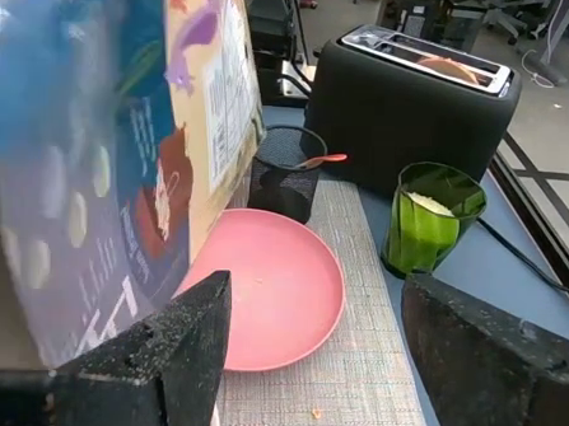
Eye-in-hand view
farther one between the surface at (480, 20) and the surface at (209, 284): surface at (480, 20)
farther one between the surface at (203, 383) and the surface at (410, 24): surface at (410, 24)
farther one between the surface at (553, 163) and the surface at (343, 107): surface at (553, 163)
